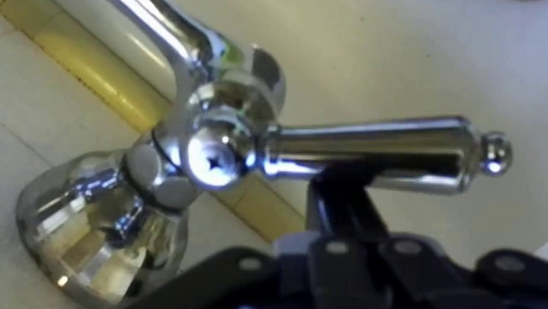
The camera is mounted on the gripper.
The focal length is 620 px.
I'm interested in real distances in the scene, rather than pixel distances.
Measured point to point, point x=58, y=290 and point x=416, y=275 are 14.3 cm apart.
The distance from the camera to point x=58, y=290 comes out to 21.4 cm.
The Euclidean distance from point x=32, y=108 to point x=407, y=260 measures 22.3 cm.
